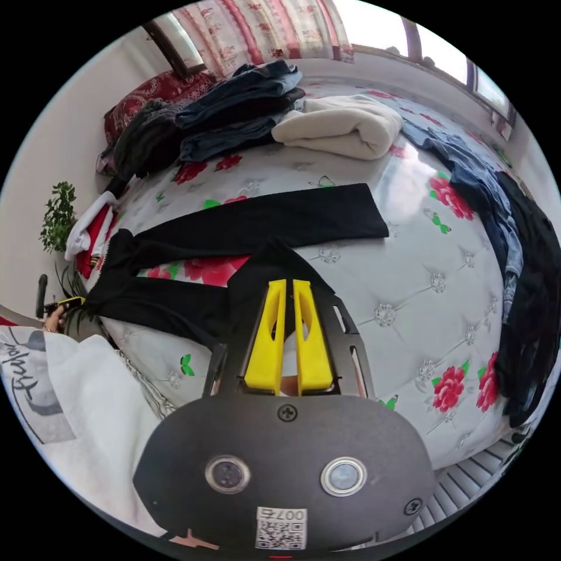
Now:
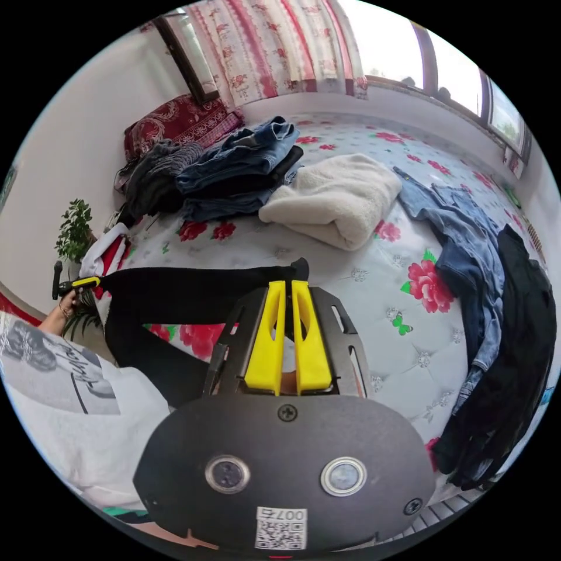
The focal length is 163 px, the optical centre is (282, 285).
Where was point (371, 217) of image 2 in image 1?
[390, 128]
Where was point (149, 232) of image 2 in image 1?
[140, 192]
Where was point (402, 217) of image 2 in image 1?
[408, 145]
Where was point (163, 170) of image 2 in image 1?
[157, 118]
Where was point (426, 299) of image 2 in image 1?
[452, 206]
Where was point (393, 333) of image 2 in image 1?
[436, 230]
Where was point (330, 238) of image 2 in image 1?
[352, 148]
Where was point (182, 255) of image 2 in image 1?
[181, 194]
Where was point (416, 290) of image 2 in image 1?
[441, 198]
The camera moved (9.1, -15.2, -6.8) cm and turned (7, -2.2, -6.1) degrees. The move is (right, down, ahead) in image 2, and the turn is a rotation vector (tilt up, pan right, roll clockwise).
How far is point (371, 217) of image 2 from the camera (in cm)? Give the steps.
Same point in image 1: (390, 128)
Lens distortion: too large to triangulate
Depth ≈ 32.0 cm
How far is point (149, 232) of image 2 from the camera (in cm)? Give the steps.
Same point in image 1: (140, 192)
Lens distortion: too large to triangulate
Depth ≈ 66.6 cm
